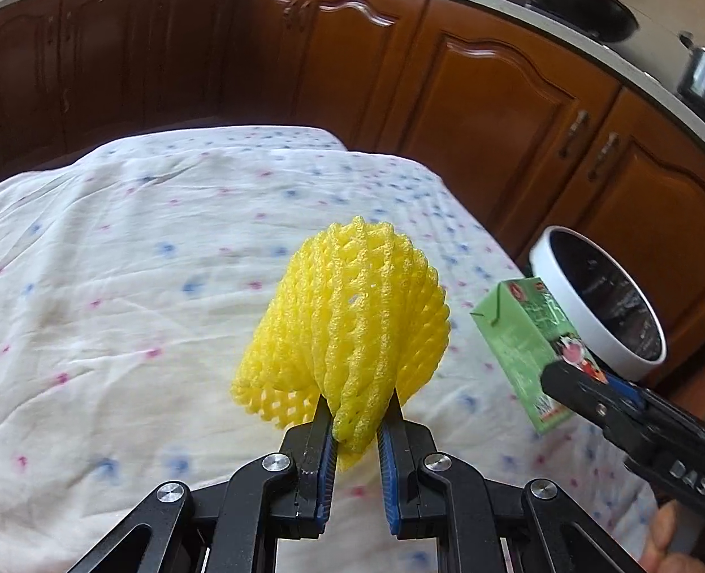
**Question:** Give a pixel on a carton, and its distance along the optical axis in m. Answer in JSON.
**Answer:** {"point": [521, 344], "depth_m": 0.17}

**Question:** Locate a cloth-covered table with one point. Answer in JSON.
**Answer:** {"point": [89, 288]}

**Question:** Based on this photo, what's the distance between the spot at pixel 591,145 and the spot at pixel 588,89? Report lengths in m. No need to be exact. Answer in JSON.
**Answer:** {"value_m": 0.11}

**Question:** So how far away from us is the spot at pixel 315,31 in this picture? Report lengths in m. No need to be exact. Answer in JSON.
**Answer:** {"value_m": 0.83}

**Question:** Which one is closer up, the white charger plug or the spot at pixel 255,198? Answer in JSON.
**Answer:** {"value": null}

